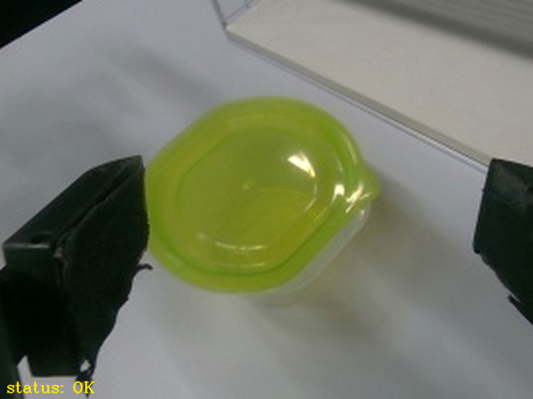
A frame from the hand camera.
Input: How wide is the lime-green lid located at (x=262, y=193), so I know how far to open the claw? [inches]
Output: about 4.0 in
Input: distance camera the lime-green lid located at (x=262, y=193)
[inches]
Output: about 7.9 in
